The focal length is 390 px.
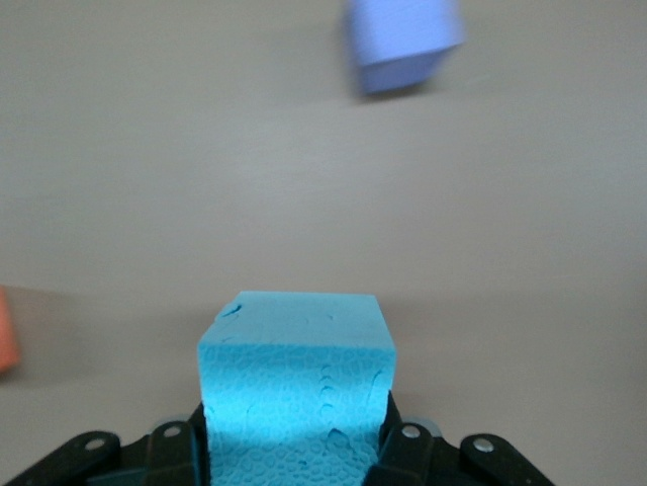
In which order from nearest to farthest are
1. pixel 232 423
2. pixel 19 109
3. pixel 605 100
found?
pixel 232 423, pixel 19 109, pixel 605 100

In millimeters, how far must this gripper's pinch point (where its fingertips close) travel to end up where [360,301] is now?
66

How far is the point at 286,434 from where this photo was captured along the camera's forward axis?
0.13 meters

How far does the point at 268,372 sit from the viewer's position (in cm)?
12.7

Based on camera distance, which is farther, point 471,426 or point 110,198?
point 471,426

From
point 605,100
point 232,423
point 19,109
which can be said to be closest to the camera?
point 232,423

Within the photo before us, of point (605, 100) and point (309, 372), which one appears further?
point (605, 100)

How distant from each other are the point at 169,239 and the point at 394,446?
25.5 centimetres

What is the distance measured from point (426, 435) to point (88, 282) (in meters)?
0.29

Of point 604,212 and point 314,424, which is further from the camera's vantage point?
point 604,212

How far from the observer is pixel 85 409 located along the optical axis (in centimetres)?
31.2

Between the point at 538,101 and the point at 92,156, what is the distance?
0.36 meters

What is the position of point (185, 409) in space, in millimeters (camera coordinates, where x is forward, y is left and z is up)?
(316, 115, -132)

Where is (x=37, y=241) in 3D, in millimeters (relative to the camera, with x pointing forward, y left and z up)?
(303, 226, 5)

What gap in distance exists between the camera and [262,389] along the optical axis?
0.13m

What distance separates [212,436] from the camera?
12.4cm

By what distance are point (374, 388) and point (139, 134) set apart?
27.5 cm

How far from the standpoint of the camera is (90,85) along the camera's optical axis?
0.983ft

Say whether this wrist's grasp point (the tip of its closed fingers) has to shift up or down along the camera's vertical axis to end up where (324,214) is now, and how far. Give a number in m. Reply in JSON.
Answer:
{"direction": "up", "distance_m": 0.089}

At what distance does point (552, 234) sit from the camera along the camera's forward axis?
0.33m

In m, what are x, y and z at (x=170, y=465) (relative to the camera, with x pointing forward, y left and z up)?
(0.095, 0.038, -0.053)

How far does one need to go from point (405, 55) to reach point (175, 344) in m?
0.27

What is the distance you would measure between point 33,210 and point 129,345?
0.13 m

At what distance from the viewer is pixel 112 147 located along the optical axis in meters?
0.30

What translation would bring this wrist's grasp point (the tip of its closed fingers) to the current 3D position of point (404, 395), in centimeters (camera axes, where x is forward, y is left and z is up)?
(16.3, -7.6, -6.2)

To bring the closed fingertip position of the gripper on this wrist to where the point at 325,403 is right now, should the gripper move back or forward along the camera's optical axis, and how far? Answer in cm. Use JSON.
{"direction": "back", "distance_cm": 3.7}

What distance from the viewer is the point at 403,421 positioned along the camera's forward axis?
0.404 ft
